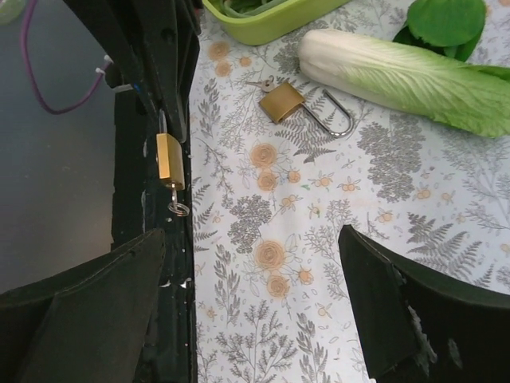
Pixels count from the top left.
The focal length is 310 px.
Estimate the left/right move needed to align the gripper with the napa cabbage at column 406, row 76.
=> Something like 7.4 inches to the right.
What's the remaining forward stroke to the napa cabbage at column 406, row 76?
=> Looks like 11.0 inches.
